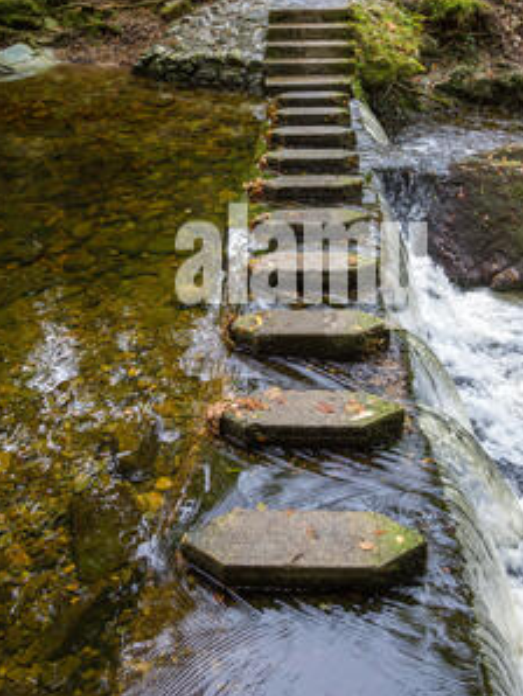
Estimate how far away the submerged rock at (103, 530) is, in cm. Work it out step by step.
Endpoints: (91, 489), (91, 582)
Physical size ≈ 34.5 cm
Apparent size = 582 - 489 = 93 px
Focal length ≈ 630 px
Depth = focal length * physical size / apparent size = 630 * 34.5 / 93 = 233.7 cm
